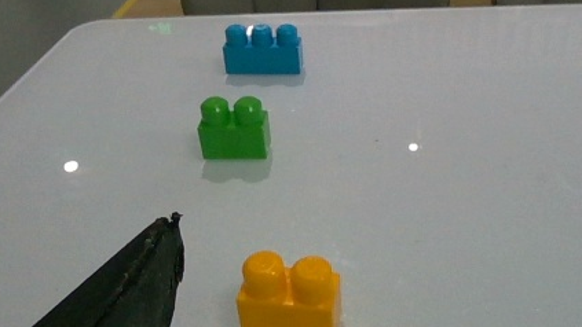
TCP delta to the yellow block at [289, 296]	left by 0.04 m, then down by 0.22 m, then forward by 0.16 m
